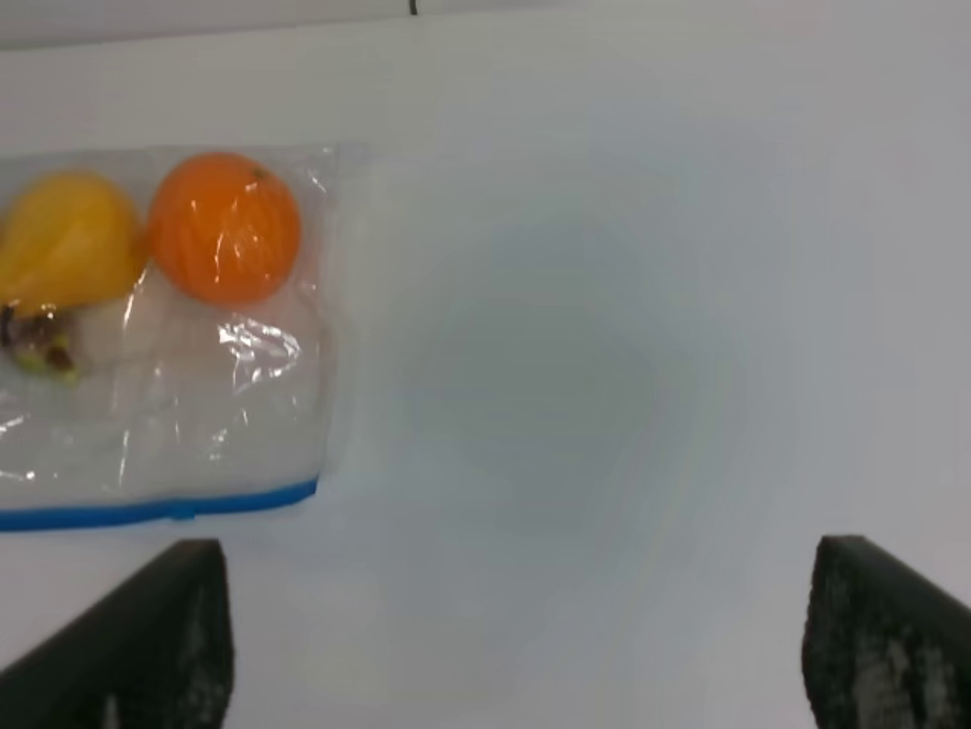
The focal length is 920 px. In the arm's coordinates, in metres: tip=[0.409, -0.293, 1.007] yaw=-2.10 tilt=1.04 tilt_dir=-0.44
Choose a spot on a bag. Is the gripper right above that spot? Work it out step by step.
Bag: at (169, 381)
Going straight down, the gripper lands: below the image
Error right in the image ≈ -0.190 m
Error up in the image ≈ 0.225 m
Image right, in the arm's axes = (cos(yaw), sin(yaw)) = (cos(-2.10), sin(-2.10)) = (-0.505, -0.863)
Image up, in the arm's axes = (-sin(yaw), cos(yaw)) = (0.863, -0.505)
Move = error right · image right + error up · image up = -0.190 · (-0.505, -0.863) + 0.225 · (0.863, -0.505) = (0.290, 0.050) m
New position = tip + move = (0.409, -0.293) + (0.290, 0.050) = (0.699, -0.243) m
Length of the move = √(0.290² + 0.050²) = 0.294 m
Lined up (within 0.02 m)? 0.294 ≥ 0.02, so no
